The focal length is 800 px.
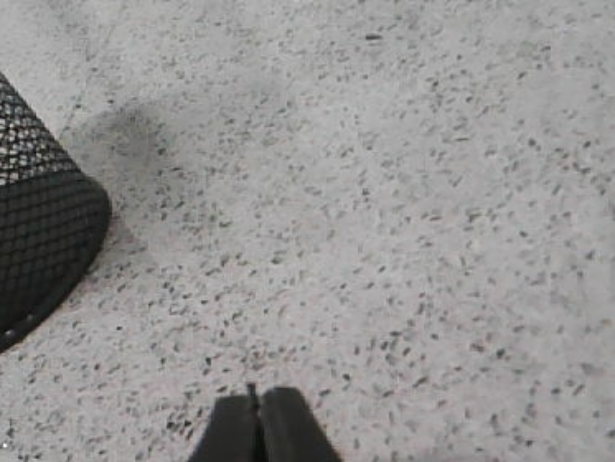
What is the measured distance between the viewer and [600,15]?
205mm

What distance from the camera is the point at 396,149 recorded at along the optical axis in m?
0.204

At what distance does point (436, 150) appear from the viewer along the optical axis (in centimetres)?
19.7

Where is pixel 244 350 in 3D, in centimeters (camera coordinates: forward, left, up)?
(17.7, 1.4, -2.6)

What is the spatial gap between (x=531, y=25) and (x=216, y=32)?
126 millimetres

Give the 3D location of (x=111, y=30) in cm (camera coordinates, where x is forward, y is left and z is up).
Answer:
(34.9, 8.5, 8.7)

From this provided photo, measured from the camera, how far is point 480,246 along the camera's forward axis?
0.169 m

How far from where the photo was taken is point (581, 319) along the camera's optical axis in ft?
0.483

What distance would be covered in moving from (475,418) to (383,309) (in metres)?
0.034

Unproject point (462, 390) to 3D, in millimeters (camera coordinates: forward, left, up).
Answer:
(147, -28, -29)

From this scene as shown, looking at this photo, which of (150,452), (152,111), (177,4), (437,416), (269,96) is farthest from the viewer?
(177,4)

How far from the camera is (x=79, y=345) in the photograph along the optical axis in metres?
0.205

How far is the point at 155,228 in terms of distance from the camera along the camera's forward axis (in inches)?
8.93

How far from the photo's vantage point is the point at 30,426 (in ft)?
0.627

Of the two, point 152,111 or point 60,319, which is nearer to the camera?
point 60,319

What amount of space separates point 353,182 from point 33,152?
9.1cm

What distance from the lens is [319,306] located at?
0.582 ft

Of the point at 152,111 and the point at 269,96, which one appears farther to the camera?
the point at 152,111

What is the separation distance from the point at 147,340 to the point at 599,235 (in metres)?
0.105

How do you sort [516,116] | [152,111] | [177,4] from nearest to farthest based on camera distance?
[516,116] → [152,111] → [177,4]

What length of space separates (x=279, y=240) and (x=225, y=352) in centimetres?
3.4

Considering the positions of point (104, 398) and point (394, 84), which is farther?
point (394, 84)

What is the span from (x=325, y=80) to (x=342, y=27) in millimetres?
27
